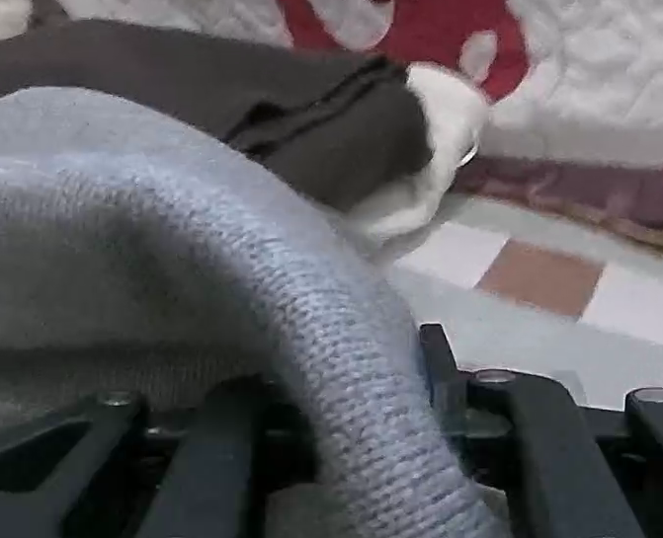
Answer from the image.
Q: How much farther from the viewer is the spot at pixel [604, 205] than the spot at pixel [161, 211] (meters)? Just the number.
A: 0.400
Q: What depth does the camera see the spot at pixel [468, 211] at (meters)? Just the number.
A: 0.514
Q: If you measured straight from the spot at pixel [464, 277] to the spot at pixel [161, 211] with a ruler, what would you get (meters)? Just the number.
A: 0.370
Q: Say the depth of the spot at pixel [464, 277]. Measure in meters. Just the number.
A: 0.452
